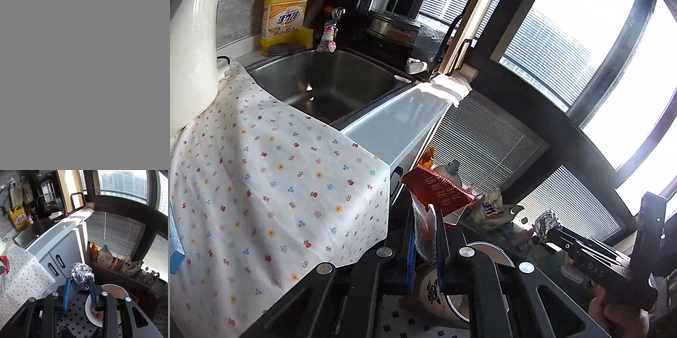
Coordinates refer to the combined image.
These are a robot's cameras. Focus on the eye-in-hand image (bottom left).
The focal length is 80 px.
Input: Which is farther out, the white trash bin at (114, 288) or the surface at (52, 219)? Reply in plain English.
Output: The surface at (52, 219) lies farther out.
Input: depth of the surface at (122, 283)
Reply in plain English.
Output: About 78.9 cm from the camera.
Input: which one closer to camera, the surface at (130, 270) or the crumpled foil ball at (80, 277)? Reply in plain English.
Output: The crumpled foil ball at (80, 277) is nearer.
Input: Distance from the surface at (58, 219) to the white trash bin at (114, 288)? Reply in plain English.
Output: 52.8 cm or so.
